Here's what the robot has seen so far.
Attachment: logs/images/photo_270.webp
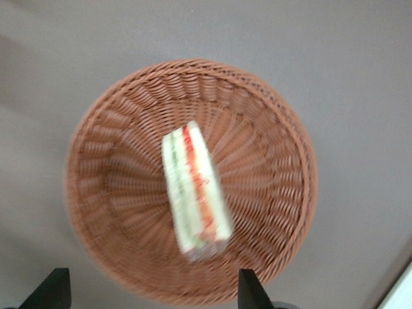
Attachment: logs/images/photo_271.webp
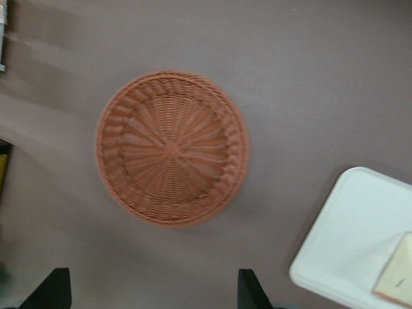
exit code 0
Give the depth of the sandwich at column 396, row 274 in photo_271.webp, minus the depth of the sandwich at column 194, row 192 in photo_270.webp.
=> 27.4 centimeters.
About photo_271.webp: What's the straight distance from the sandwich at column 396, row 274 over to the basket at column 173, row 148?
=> 50.2 centimeters.
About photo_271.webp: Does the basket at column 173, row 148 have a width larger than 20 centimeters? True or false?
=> True.
